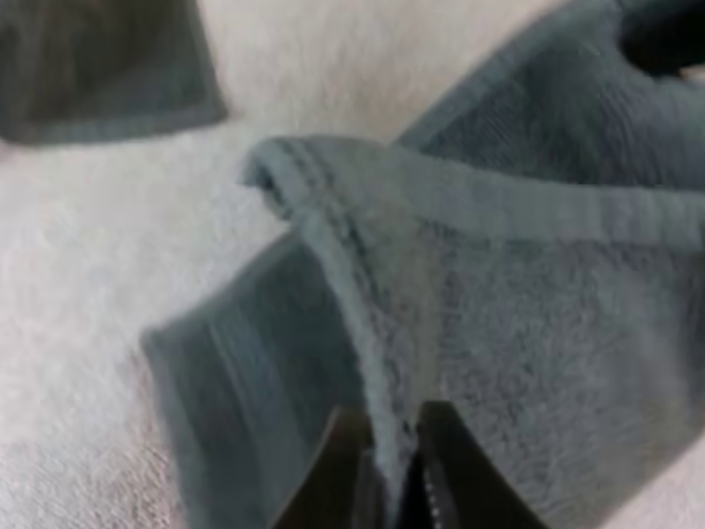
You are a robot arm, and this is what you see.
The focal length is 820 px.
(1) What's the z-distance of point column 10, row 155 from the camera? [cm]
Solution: It's 44 cm away.
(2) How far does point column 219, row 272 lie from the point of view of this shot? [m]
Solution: Its depth is about 0.43 m.
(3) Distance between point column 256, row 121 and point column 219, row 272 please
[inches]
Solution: Roughly 4 in.
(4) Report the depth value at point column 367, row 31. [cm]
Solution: Close to 52 cm.
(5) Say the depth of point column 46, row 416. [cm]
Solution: Roughly 39 cm.
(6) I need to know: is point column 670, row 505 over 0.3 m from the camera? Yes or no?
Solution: yes
